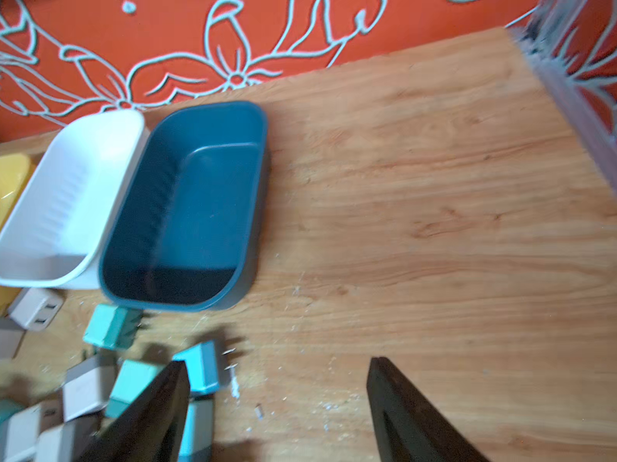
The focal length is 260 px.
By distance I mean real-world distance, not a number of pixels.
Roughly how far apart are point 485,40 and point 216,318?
0.506 metres

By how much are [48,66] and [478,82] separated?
697 millimetres

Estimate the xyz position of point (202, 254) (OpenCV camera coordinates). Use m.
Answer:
(-0.132, 0.027, 0.308)

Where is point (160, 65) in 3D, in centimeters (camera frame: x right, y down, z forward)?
(-26.1, -27.1, 42.1)

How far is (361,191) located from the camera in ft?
1.050

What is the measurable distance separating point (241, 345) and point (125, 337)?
0.434 ft

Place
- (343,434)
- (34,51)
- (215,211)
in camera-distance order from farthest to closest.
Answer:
(34,51)
(215,211)
(343,434)

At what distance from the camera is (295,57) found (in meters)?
0.425

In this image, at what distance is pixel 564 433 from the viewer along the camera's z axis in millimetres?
216

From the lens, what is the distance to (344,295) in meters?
0.273

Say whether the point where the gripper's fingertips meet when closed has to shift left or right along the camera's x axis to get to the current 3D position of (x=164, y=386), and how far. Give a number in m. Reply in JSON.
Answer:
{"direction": "left", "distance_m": 0.034}

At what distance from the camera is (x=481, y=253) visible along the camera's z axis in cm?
27.6

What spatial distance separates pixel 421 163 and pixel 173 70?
16.95 inches

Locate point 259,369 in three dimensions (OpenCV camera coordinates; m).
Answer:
(-0.049, 0.126, 0.253)

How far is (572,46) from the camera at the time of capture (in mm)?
382

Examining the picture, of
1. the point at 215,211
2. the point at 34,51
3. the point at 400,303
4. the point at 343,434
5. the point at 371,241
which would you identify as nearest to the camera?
the point at 343,434

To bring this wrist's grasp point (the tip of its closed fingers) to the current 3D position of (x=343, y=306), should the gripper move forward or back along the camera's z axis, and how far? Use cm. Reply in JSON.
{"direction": "forward", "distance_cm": 17.3}

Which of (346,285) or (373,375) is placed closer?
(373,375)

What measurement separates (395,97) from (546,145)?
174 mm

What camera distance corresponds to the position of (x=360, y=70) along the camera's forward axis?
1.337 feet

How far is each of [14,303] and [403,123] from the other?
544 mm

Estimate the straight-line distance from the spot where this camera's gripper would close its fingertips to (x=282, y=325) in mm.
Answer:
178

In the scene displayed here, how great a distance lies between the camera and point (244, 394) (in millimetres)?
245

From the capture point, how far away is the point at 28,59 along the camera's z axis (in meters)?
0.395

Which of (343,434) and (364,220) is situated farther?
(364,220)

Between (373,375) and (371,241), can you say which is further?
(371,241)

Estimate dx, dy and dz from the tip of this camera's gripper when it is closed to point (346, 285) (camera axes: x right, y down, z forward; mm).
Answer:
(48, 3, 181)
